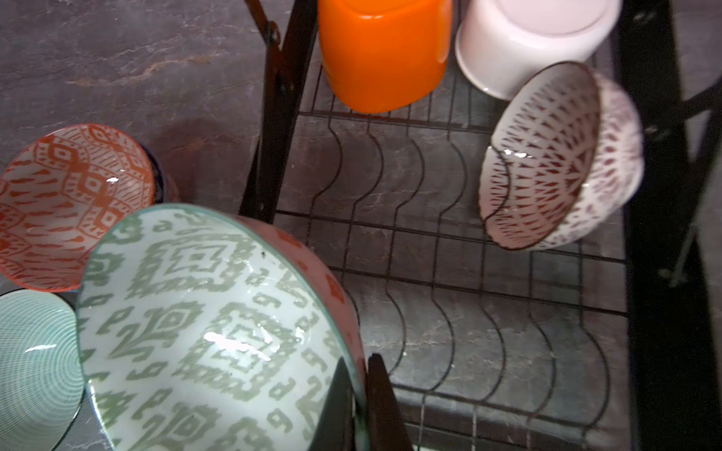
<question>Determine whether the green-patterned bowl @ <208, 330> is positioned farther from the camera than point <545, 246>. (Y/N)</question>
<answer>N</answer>
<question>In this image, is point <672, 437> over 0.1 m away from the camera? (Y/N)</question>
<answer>Y</answer>
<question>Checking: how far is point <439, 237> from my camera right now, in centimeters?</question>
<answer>23 cm</answer>
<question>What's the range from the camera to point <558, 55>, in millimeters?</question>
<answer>188 mm</answer>
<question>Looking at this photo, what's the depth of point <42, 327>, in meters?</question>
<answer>0.22 m</answer>
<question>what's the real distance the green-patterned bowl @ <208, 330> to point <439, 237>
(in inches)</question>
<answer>7 in</answer>
